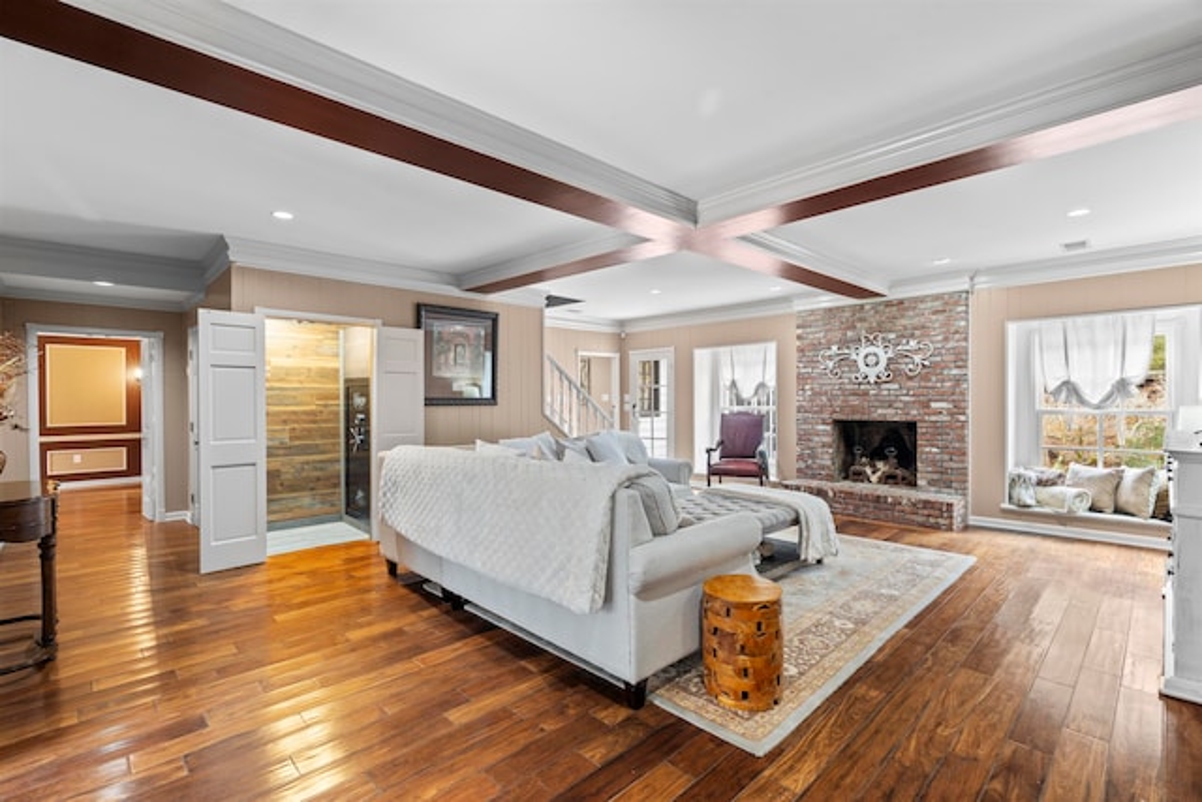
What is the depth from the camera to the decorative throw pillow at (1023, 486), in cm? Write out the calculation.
Edge pixels: (1022, 468), (1022, 508)
True size across the view ≈ 37.9 cm
Size in the image = 508 - 468 = 40 px
Focal length ≈ 570 px
Depth = focal length × true size / size in the image = 570 × 37.9 / 40 = 540.1 cm
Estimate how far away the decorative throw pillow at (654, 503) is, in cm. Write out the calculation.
Edge pixels: (642, 474), (673, 532)
True size across the view ≈ 30.2 cm
Size in the image = √((673 - 642)² + (532 - 474)²) = 66 px
Depth = focal length × true size / size in the image = 570 × 30.2 / 66 = 260.8 cm
